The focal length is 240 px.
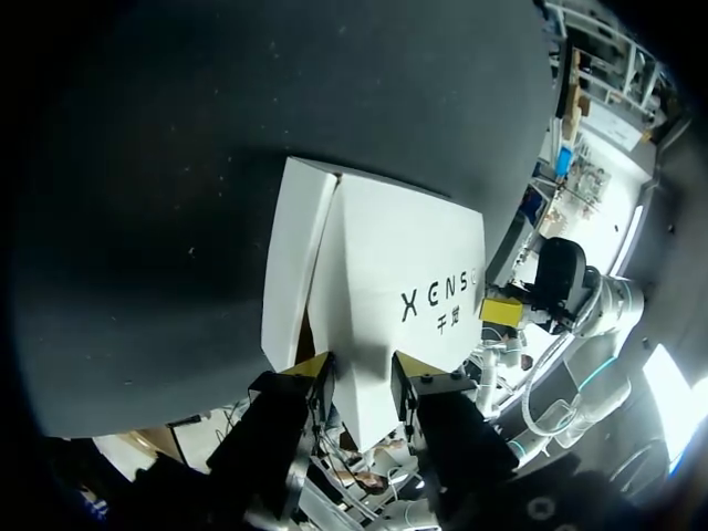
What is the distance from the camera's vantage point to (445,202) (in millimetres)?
152

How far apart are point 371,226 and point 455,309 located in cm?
11.4

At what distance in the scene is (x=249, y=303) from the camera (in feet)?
0.44

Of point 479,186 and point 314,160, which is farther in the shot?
point 479,186

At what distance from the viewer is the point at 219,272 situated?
0.350 ft

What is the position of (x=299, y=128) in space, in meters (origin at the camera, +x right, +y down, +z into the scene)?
(-0.031, -0.069, 0.093)

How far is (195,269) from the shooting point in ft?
0.31

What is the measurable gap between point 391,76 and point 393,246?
10.5 cm

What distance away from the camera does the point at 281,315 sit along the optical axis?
0.13 m

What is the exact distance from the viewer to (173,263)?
0.08 metres

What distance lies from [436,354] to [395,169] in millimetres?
138

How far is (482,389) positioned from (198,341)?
1491mm

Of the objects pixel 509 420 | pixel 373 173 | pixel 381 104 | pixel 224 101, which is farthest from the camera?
pixel 509 420

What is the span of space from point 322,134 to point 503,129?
0.28 m

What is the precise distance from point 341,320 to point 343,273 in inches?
0.86

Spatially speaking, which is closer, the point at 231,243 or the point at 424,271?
the point at 231,243

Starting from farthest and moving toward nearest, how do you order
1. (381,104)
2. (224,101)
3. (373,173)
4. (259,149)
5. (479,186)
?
(479,186)
(373,173)
(381,104)
(259,149)
(224,101)

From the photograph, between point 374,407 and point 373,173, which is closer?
point 374,407

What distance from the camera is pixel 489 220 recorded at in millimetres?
390

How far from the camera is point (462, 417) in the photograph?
0.06m

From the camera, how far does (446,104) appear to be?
0.14m

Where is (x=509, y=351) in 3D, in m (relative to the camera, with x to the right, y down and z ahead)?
(0.889, 0.476, 1.171)

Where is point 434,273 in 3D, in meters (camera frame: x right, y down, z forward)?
(0.045, 0.000, 0.145)
